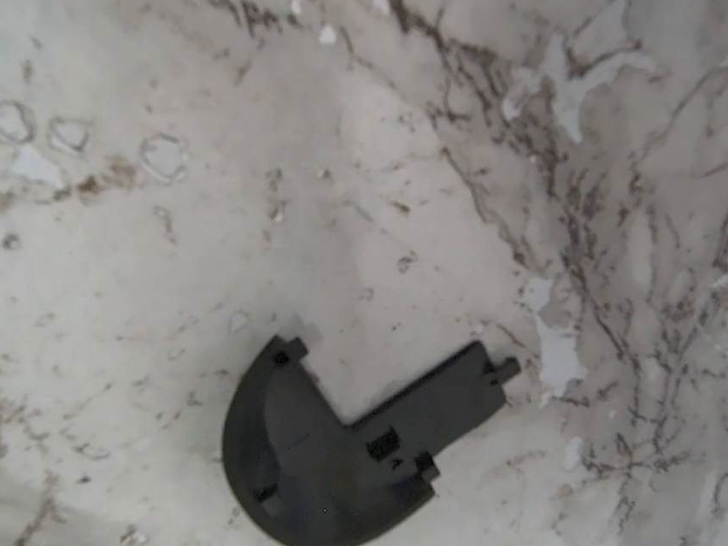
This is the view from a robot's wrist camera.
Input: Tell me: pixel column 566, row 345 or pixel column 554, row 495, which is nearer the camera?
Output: pixel column 566, row 345
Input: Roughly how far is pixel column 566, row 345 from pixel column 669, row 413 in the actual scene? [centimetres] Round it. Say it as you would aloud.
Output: five centimetres
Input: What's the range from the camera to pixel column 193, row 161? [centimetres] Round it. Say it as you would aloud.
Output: eight centimetres
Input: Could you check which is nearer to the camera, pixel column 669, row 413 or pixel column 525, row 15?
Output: pixel column 525, row 15
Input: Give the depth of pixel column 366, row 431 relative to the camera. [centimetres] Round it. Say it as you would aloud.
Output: eleven centimetres
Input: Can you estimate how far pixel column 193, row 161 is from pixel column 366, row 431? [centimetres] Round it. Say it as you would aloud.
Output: six centimetres
